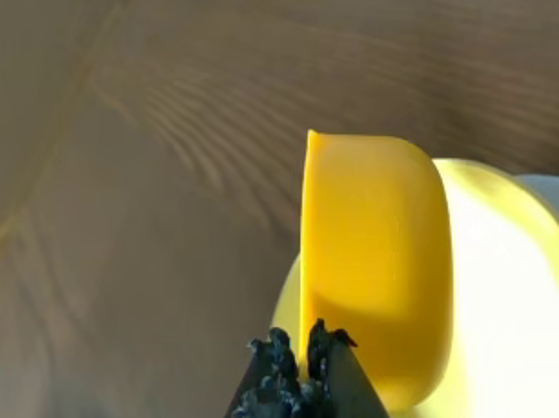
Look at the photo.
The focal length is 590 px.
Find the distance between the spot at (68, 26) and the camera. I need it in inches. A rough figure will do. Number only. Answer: 32
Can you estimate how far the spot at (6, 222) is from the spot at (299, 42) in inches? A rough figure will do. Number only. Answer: 25
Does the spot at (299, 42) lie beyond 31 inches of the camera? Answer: no
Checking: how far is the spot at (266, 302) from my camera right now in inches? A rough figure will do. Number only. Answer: 14
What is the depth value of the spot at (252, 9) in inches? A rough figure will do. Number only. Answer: 20
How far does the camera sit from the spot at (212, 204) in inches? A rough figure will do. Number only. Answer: 18
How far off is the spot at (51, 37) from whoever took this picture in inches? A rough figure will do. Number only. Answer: 32
